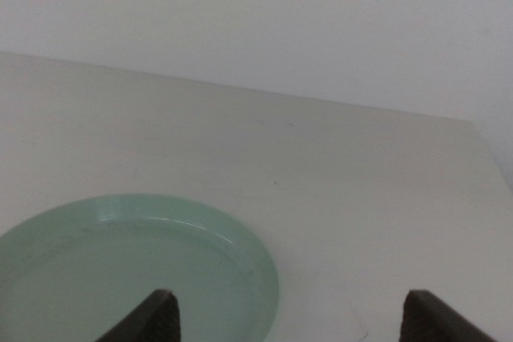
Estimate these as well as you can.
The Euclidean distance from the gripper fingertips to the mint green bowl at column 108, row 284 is 9.1 inches.
